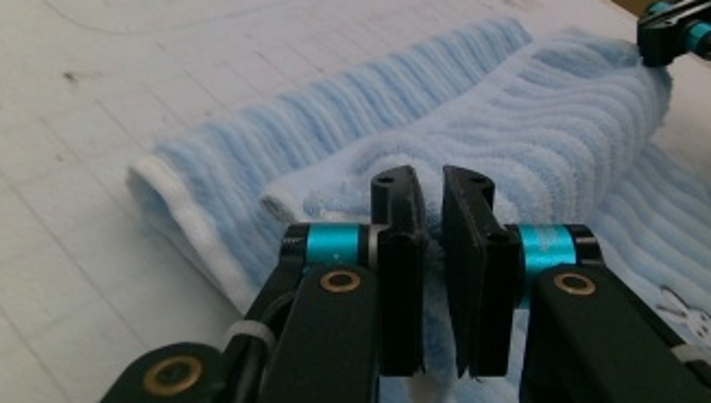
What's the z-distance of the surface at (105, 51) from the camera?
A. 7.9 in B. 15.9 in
A
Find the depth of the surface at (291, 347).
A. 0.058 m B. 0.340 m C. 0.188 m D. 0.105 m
A
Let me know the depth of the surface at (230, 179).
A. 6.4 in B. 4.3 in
A
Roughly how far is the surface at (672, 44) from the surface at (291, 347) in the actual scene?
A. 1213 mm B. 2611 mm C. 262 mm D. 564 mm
C
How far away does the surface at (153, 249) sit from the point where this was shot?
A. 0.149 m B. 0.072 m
A
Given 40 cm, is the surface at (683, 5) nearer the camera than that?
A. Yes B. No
A
